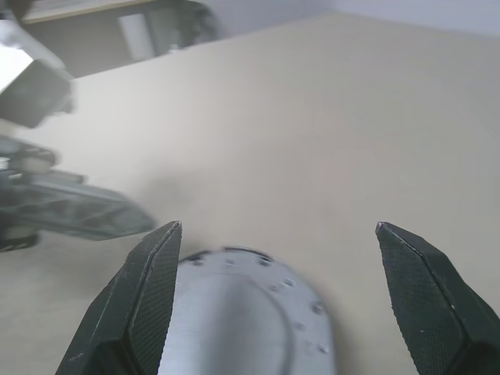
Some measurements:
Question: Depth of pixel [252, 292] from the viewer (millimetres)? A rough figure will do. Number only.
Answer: 142

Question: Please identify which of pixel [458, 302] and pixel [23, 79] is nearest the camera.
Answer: pixel [458, 302]

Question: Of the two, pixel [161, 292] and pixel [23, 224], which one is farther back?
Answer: pixel [23, 224]

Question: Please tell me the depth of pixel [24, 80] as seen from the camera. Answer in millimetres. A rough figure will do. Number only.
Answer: 152

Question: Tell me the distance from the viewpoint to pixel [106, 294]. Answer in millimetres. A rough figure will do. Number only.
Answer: 68

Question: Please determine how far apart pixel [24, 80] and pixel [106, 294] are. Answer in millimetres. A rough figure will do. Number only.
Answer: 139

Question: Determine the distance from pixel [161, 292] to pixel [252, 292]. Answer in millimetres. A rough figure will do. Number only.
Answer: 70

